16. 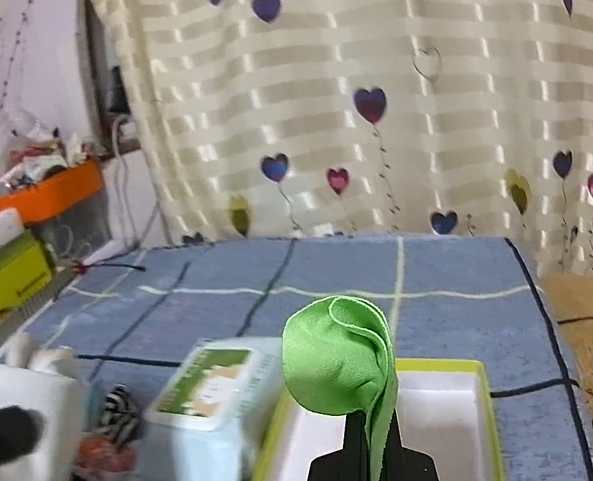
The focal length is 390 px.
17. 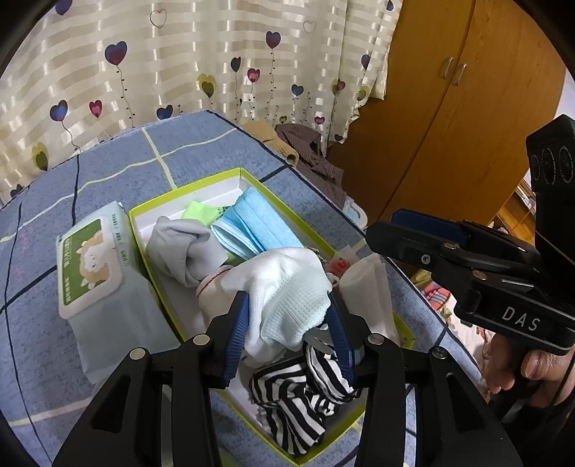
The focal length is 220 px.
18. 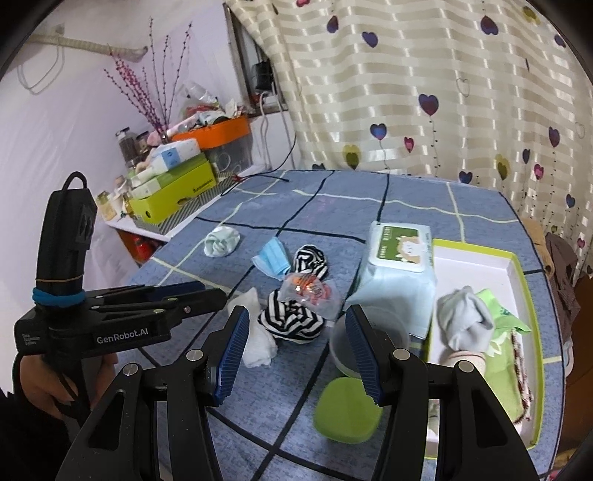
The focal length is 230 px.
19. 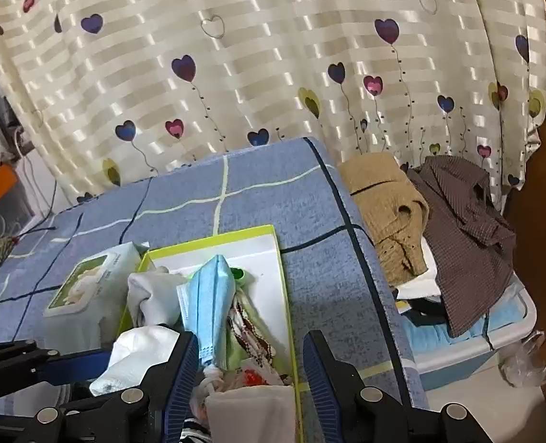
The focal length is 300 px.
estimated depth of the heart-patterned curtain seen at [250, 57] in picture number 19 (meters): 0.546
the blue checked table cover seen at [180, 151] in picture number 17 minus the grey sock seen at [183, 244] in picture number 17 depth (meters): 0.177
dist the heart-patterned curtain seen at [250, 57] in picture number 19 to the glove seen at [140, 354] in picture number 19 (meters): 0.581
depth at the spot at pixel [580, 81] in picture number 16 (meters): 0.453
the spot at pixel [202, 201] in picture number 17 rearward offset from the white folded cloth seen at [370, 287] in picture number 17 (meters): 0.105
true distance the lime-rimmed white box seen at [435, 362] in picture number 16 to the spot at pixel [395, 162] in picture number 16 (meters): 0.429
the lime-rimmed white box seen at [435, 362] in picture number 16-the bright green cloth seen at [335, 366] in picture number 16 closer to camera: bright green cloth
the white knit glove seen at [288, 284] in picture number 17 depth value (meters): 0.120
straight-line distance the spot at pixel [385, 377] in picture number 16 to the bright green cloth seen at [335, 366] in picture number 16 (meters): 0.016
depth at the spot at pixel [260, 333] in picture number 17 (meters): 0.118
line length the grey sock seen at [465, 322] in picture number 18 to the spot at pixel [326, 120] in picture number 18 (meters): 0.626
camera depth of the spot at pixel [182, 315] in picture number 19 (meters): 0.212
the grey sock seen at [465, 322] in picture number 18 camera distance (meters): 0.164
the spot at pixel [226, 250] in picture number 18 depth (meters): 0.399
